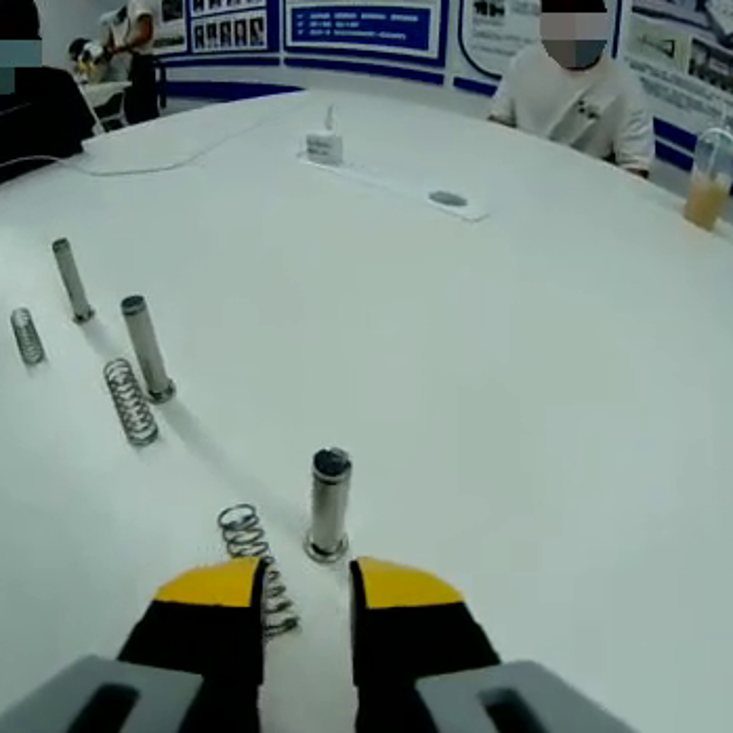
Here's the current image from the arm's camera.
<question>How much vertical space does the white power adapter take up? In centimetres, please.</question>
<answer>I'd say 3.8 cm.</answer>
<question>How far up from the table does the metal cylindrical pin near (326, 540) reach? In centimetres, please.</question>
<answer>It's 5.9 cm tall.</answer>
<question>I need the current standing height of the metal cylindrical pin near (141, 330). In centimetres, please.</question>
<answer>It stands 5.7 cm high.</answer>
